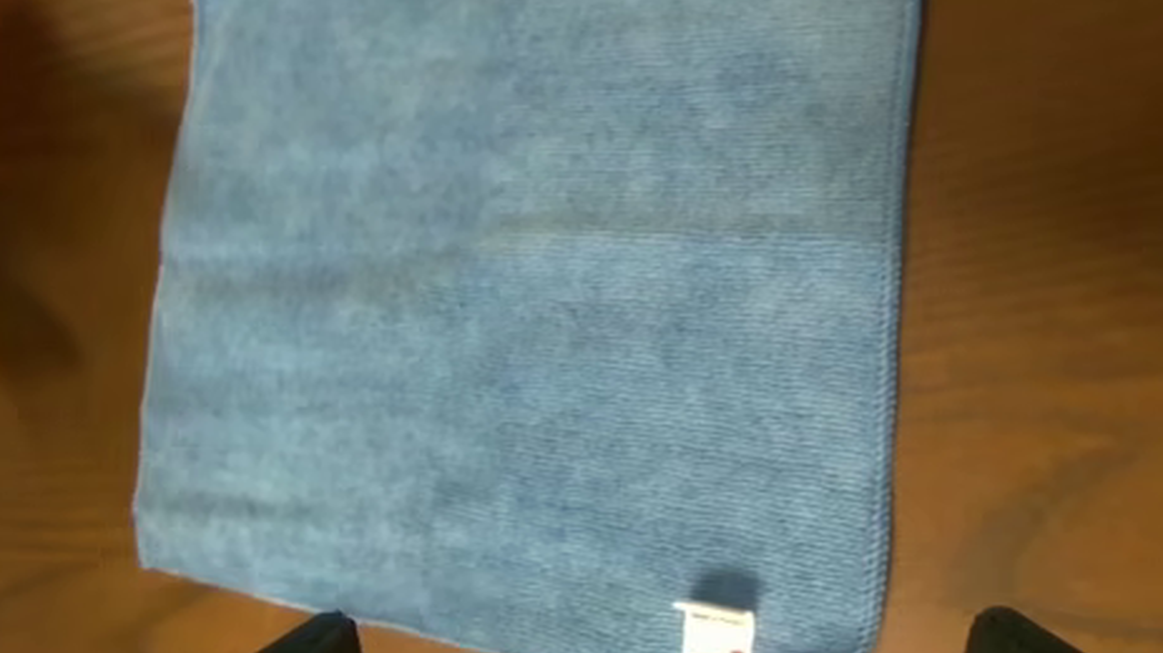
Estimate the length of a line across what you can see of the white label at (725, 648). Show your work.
Actual span ≈ 2.1 cm
Edges: (685, 644), (752, 651)
Span in the image = √((752 - 685)² + (651 - 644)²) = 67 px
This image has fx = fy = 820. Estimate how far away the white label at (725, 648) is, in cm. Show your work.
Depth = focal length × actual span / span in the image = 820 × 2.1 / 67 = 25.7 cm
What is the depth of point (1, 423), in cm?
37.4
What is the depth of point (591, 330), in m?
0.269
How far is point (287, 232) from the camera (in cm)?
32.0
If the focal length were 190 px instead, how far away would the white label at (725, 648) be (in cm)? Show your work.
Depth = focal length × actual span / span in the image = 190 × 2.1 / 67 = 6.0 cm
